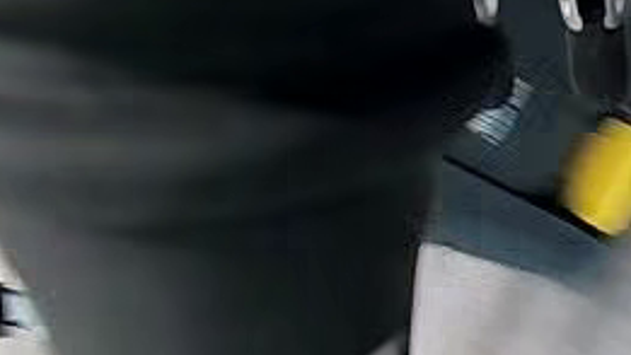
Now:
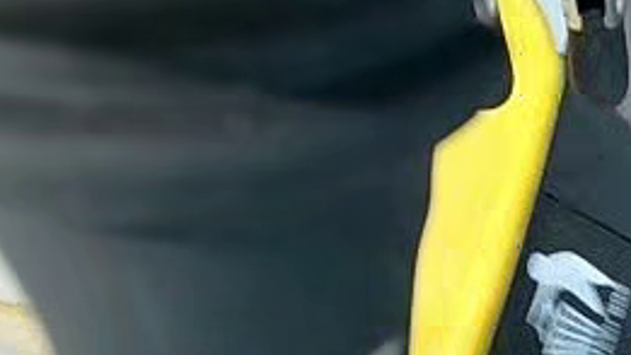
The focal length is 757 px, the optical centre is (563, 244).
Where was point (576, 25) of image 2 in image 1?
on the gripper
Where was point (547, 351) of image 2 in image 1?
hidden
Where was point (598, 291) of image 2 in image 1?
hidden
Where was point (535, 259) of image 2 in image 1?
hidden
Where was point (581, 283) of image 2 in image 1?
hidden
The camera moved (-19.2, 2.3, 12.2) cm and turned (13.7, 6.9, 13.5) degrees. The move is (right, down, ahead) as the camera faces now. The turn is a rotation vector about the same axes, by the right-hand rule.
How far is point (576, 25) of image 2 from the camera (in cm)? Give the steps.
Same point in image 1: it moves with the camera, so can't triangulate
Depth: about 15.6 cm
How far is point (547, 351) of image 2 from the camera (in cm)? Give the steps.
Same point in image 1: hidden, so can't triangulate
Depth: about 51.3 cm
